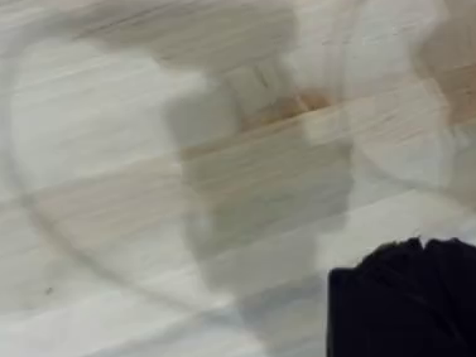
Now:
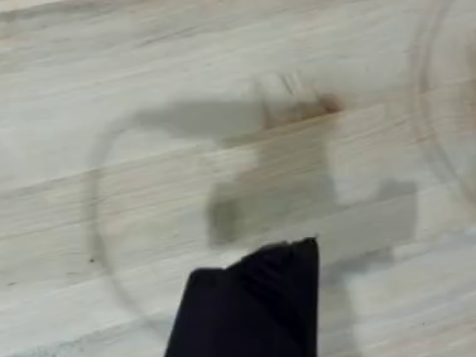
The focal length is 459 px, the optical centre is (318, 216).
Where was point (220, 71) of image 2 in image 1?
[183, 65]
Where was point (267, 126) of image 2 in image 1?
[242, 128]
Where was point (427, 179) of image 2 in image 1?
[419, 178]
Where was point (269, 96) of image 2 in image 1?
[243, 93]
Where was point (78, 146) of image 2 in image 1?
[17, 164]
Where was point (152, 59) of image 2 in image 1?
[98, 54]
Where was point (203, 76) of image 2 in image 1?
[163, 72]
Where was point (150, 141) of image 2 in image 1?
[105, 153]
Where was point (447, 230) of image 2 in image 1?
[439, 228]
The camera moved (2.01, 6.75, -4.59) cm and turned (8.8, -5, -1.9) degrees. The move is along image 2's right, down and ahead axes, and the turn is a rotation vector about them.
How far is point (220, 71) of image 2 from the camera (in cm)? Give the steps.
Same point in image 1: (183, 65)
Lens distortion: small
With the camera's turn undone = (183, 65) rotated by (-8.8, 5, 1.9) degrees = (233, 139)
Shift in y = 139 - 71 = 68 px
Pixels from centre = 139 - 216 = -77 px
Depth = (focal length * move down - pixels from centre * move ahead) / shift = (459 * 6.75 - (-77) * (-4.59)) / 68 = (3098.25 - 353.43) / 68 = 2744.82 / 68 = 40.4 cm
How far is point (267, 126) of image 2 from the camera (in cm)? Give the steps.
Same point in image 1: (242, 128)
Lens distortion: small
With the camera's turn undone = (242, 128) rotated by (-8.8, 5, 1.9) degrees = (285, 198)
Shift in y = 198 - 126 = 72 px
Pixels from centre = 198 - 216 = -18 px
Depth = (focal length * move down - pixels from centre * move ahead) / shift = (459 * 6.75 - (-18) * (-4.59)) / 72 = (3098.25 - 82.62) / 72 = 3015.63 / 72 = 41.9 cm
